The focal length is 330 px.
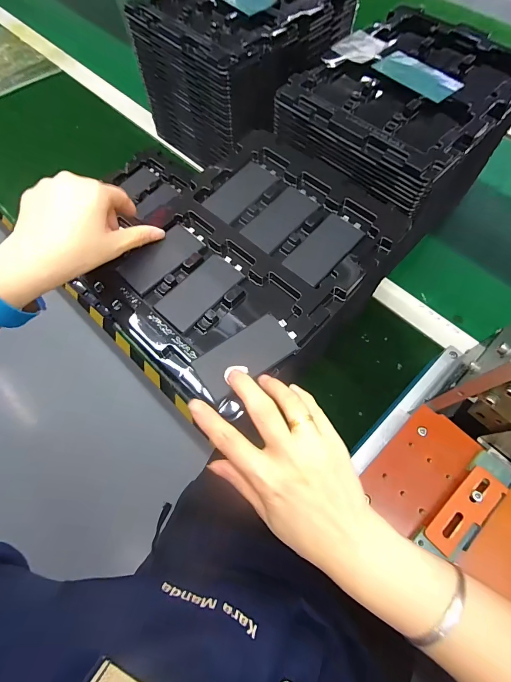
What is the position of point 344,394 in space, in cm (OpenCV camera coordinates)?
(11.9, 7.1, 44.8)

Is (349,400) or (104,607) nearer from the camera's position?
(104,607)

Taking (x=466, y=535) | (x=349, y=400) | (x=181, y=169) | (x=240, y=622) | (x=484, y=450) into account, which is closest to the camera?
(x=240, y=622)

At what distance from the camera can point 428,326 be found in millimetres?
474

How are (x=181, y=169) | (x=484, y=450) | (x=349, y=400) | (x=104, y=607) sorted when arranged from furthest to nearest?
(x=181, y=169), (x=349, y=400), (x=484, y=450), (x=104, y=607)

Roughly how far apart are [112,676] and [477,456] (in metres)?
0.310

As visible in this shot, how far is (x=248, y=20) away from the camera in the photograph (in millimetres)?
469

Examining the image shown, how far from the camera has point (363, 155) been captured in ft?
1.207

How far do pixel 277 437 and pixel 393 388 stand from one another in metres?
0.276

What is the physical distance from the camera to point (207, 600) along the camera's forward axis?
0.236 metres

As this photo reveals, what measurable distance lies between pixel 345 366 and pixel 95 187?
35.5cm

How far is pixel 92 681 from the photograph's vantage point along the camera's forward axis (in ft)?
0.537

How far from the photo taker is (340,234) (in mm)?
343

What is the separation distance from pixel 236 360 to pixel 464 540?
0.239 m

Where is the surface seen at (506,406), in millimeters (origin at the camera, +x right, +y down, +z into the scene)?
(187, 48, 249)

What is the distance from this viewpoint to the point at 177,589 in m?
0.240

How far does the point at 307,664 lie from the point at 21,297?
34.4cm

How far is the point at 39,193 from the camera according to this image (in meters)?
0.277

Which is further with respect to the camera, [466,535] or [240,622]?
[466,535]

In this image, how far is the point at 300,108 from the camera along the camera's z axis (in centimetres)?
38.7

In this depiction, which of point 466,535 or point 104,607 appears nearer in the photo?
point 104,607

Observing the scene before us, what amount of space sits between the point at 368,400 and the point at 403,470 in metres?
0.143

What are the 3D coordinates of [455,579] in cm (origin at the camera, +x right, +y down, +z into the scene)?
(12.8, 15.2, 21.3)
